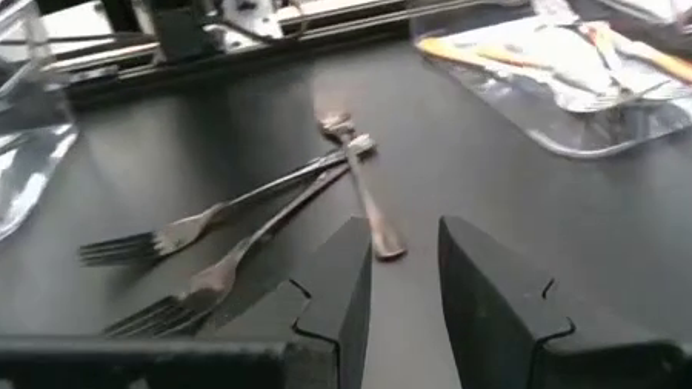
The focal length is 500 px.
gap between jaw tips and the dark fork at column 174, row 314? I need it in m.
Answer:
My estimate: 0.17 m.
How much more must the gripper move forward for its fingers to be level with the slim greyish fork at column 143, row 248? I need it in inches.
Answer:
Something like 5 in.
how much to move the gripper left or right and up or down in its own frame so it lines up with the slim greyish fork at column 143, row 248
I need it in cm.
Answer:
You'd move 13 cm to the left and 9 cm down.
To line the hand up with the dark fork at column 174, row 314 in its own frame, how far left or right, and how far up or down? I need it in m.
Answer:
Aligning the claw with the dark fork at column 174, row 314 in the end effector's frame takes 0.10 m to the left and 0.10 m down.
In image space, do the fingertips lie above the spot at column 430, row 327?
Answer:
Yes.
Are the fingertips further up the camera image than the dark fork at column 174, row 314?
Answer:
Yes.
